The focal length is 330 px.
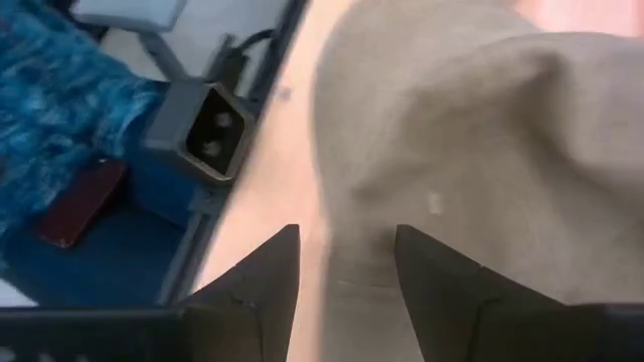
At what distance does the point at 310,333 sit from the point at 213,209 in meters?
0.091

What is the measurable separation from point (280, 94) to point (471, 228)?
5.94 inches

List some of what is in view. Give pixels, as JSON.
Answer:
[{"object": "cloth", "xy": [342, 265]}]

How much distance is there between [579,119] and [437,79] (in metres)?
0.043

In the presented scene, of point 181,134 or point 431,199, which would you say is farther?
point 181,134

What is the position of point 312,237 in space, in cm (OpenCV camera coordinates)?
(-0.5, 3.0, 17.7)

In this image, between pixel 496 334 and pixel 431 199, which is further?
pixel 431 199

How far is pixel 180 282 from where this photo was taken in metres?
0.187

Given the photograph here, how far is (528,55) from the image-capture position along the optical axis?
96mm

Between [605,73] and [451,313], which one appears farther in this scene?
[605,73]

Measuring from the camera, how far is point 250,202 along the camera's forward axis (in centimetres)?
19.6

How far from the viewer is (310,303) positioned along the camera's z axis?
0.165 m

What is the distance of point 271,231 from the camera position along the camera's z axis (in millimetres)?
185

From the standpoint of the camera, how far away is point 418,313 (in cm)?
8.8

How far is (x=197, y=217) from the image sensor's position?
198 mm

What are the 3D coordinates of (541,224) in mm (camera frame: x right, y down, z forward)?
(76, 15, 112)

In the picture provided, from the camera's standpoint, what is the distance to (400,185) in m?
0.122
